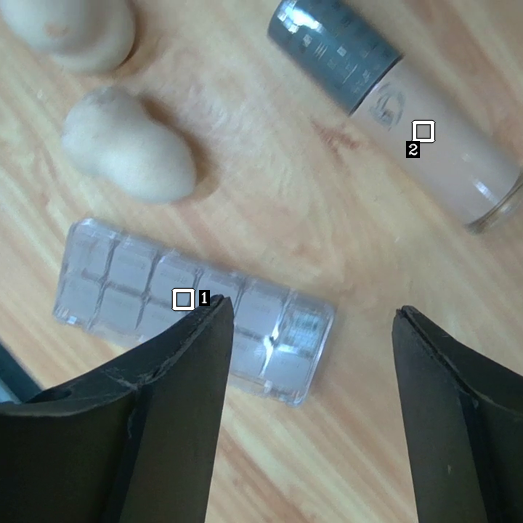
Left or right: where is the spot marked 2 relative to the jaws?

right

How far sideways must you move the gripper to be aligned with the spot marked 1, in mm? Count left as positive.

60

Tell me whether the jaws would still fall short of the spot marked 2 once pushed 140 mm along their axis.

no

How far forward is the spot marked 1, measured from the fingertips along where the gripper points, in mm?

42

